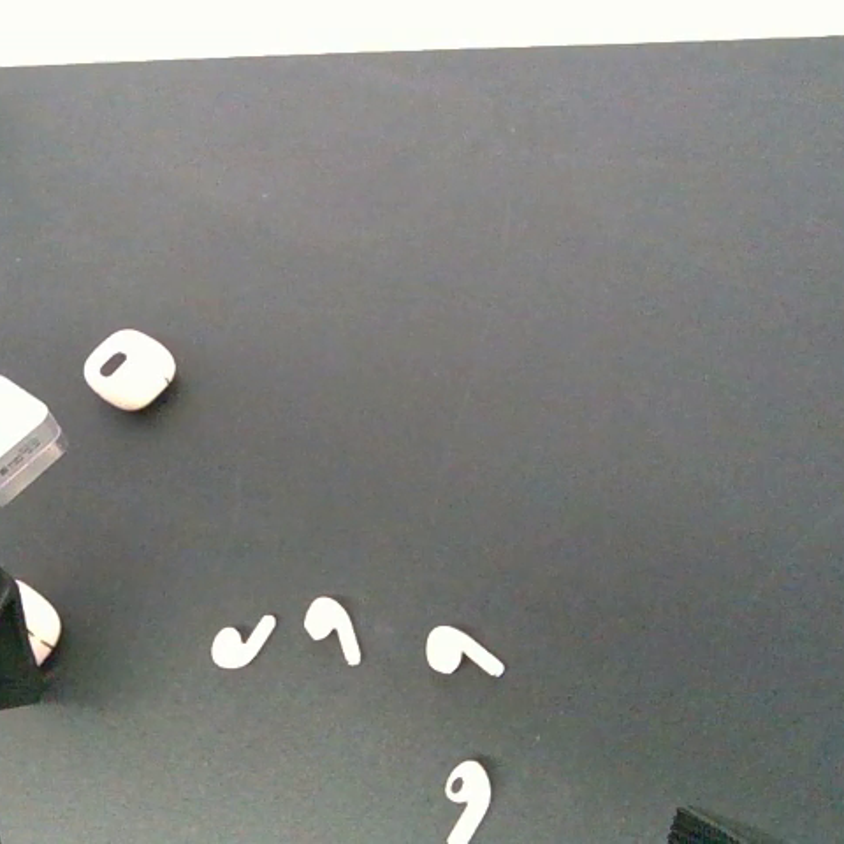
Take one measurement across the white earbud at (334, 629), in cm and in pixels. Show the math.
Physical size ≈ 3.1 cm
Edge pixels: (311, 606), (360, 655)
Size in pixels = √((360 − 311)² + (655 − 606)²) = 69 px
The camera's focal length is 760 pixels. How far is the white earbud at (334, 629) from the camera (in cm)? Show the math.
Distance from the camera = focal length × physical size ÷ size in pixels = 760 × 3.1 ÷ 69 = 34.1 cm
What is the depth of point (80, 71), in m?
0.721
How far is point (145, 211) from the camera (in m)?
0.561
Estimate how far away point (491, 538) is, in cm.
34.5
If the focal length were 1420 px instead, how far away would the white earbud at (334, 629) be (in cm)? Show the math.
Distance from the camera = focal length × physical size ÷ size in pixels = 1420 × 3.1 ÷ 69 = 63.8 cm
